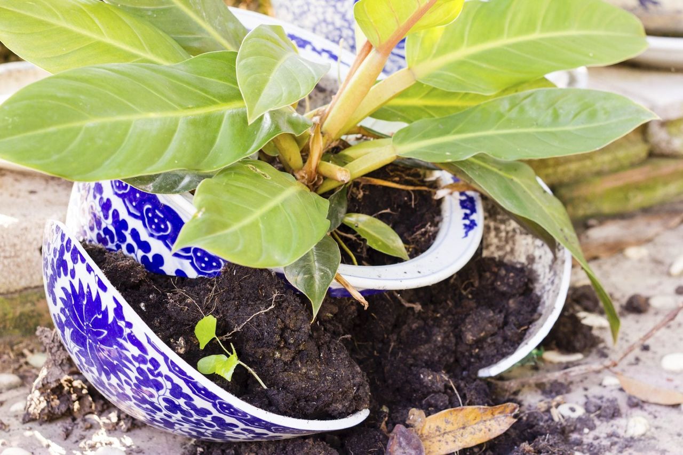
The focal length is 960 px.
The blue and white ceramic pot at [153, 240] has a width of 347 millimeters.
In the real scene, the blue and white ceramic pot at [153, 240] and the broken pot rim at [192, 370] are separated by 107 millimeters, point to point.
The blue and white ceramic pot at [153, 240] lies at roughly 649 millimeters from the camera.
